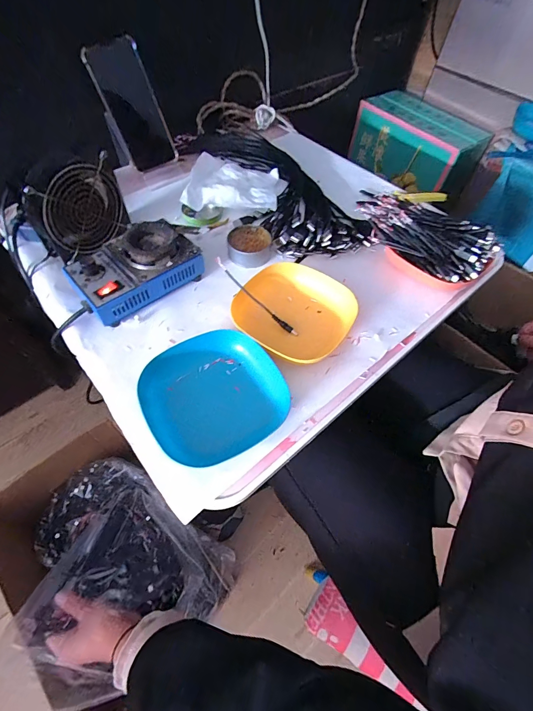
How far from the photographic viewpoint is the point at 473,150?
82.4 cm

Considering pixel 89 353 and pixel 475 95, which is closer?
pixel 89 353

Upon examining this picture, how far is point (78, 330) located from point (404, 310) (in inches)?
16.61

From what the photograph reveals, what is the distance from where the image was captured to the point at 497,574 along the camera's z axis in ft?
0.616

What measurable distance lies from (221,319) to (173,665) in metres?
0.355

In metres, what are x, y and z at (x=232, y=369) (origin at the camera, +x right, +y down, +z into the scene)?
(-0.040, 0.016, 0.386)

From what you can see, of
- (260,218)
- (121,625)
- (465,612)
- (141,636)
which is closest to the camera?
(465,612)

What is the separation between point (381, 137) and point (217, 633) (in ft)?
3.715

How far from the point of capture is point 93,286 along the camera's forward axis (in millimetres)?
395

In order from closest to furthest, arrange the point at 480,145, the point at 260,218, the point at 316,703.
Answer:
the point at 316,703, the point at 260,218, the point at 480,145

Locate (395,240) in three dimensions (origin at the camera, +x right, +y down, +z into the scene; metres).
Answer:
(0.183, -0.164, 0.469)

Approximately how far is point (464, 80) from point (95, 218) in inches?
37.78

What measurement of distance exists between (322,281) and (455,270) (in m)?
0.179

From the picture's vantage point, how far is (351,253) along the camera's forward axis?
504 millimetres

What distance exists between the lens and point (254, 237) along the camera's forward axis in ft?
1.613

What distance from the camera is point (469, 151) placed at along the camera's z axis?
0.823 metres

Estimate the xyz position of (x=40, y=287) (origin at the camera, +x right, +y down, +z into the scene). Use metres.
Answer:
(-0.303, -0.090, 0.441)

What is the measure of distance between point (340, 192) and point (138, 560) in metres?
0.748

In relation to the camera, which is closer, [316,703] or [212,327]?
[316,703]

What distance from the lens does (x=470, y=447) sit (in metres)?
0.328

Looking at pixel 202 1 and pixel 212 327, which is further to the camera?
pixel 202 1

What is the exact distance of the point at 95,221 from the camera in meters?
0.456

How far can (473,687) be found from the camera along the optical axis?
0.155 meters
